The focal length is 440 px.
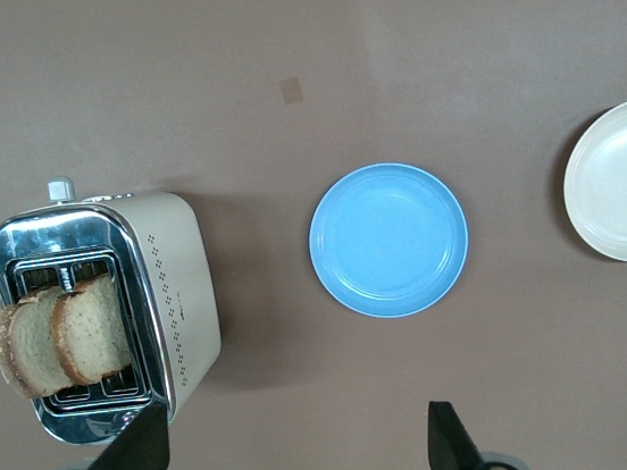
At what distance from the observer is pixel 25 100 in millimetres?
589

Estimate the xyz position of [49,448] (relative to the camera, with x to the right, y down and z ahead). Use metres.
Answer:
(-0.405, 0.328, 0.675)

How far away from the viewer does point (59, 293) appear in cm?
44.8

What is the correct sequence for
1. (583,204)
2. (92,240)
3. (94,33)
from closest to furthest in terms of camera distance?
(92,240), (583,204), (94,33)

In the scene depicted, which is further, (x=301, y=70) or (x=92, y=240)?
(x=301, y=70)

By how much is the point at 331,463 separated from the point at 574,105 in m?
0.586

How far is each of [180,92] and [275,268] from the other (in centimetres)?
25.7

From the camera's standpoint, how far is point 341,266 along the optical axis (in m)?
0.575

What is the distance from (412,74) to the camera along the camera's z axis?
21.21 inches

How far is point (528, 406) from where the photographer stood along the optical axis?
0.594m

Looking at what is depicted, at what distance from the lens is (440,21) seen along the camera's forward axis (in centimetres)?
52.6

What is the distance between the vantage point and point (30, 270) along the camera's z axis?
1.439 ft

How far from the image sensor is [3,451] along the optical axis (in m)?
0.683

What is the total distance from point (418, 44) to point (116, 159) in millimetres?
413

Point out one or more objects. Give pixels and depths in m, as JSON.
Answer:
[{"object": "toaster", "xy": [172, 299], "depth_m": 0.469}, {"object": "blue plate", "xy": [390, 237], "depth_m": 0.564}]

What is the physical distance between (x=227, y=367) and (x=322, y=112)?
373 mm

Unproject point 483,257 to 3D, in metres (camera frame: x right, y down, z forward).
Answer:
(0.222, 0.029, 0.566)

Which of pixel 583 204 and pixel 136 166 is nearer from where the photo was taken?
pixel 583 204
